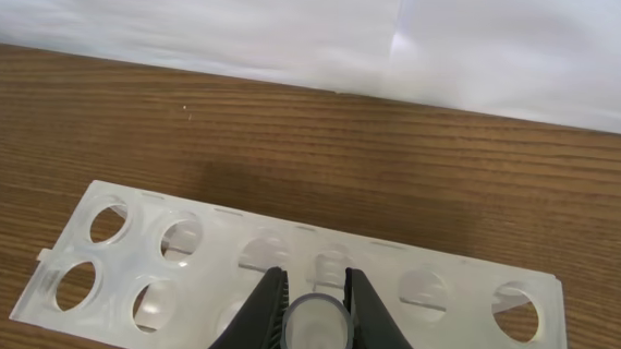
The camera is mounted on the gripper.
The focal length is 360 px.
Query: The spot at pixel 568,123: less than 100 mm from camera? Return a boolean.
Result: False
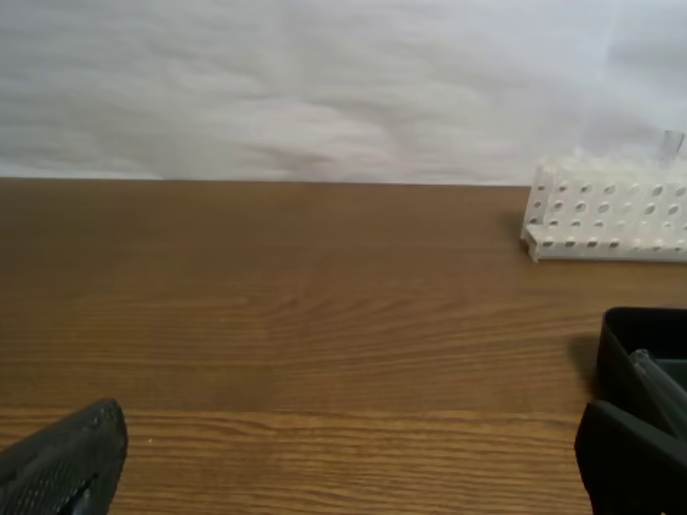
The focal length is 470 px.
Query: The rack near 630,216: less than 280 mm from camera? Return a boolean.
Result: False
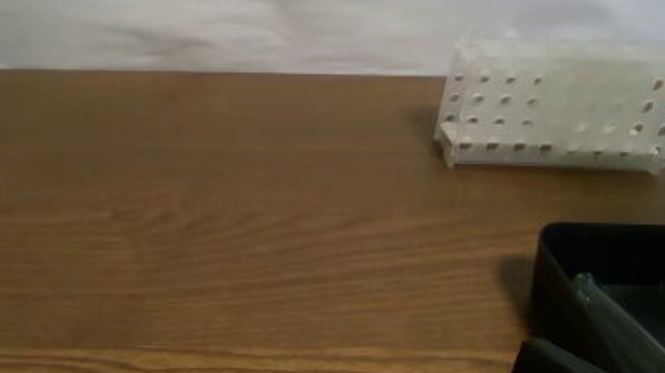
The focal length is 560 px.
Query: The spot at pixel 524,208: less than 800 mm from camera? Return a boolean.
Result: True
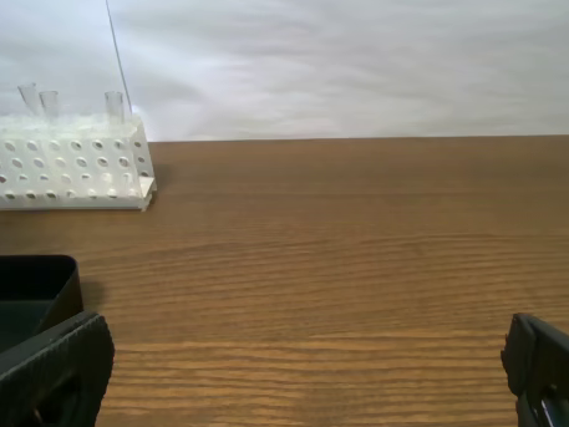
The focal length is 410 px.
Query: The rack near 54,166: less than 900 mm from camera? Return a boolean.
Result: True
